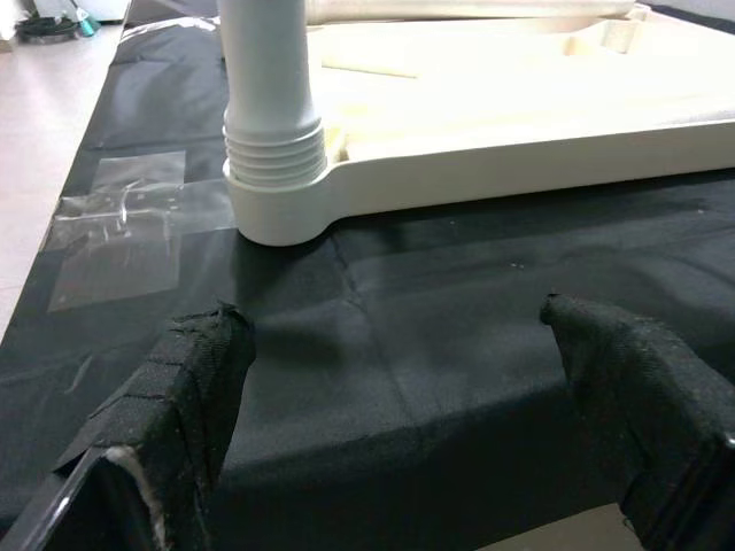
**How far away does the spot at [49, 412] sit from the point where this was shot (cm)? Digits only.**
16.9

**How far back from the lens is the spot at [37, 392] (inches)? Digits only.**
6.9

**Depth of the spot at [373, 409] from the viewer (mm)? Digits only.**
171

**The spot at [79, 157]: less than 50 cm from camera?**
Yes.

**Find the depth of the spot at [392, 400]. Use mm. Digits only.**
174

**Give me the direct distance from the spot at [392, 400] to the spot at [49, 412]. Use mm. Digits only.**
123

